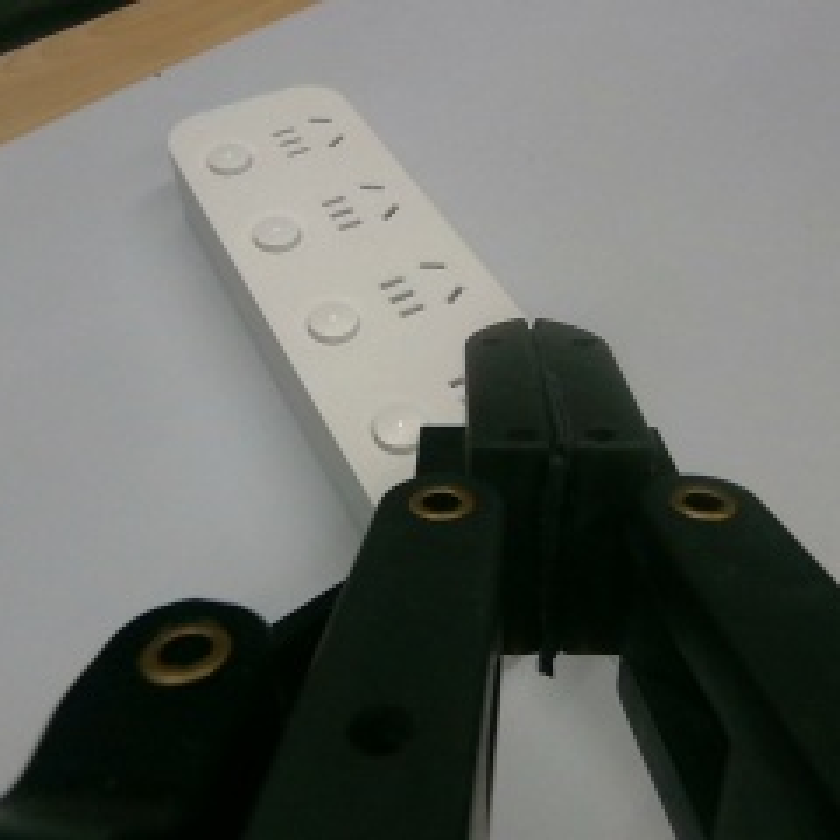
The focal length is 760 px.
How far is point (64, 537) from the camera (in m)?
0.22
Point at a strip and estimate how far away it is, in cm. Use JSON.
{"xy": [323, 271], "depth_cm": 23.5}
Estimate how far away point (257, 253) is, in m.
0.24
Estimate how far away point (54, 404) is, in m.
0.24
